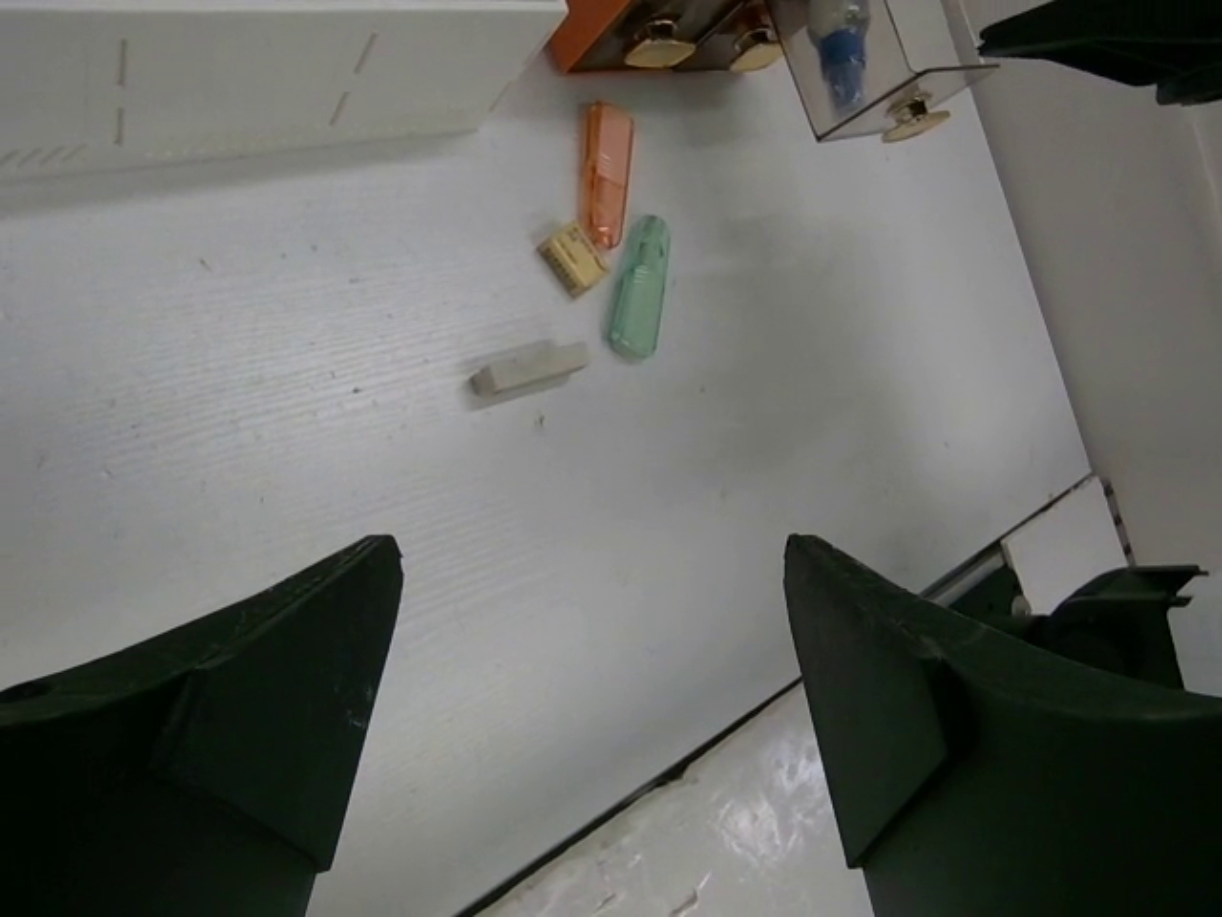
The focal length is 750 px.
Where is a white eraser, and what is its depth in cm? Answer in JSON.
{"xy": [545, 362], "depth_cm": 34.9}
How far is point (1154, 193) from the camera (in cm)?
61.4
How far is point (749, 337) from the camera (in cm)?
45.7
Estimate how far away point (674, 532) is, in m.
0.399
